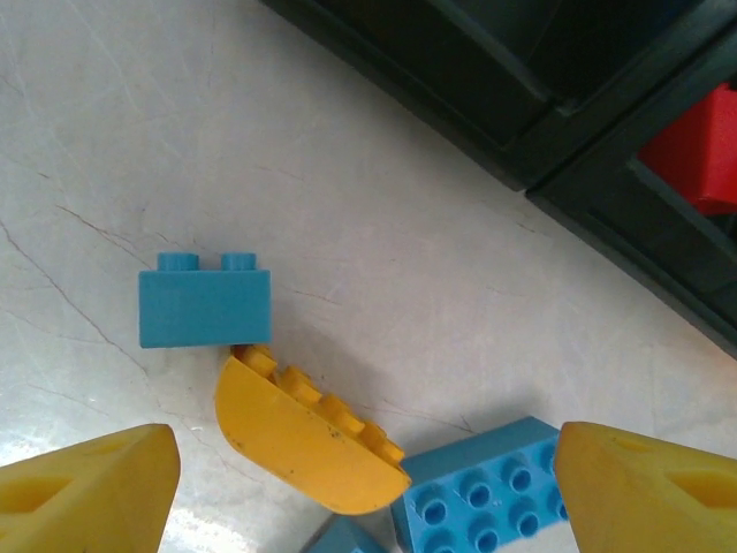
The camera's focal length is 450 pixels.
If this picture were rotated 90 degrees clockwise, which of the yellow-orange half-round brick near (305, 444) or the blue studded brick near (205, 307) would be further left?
the yellow-orange half-round brick
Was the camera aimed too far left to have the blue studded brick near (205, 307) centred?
no
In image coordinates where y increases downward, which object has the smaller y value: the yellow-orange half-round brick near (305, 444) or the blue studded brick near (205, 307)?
the blue studded brick
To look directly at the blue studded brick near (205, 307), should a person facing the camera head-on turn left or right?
right
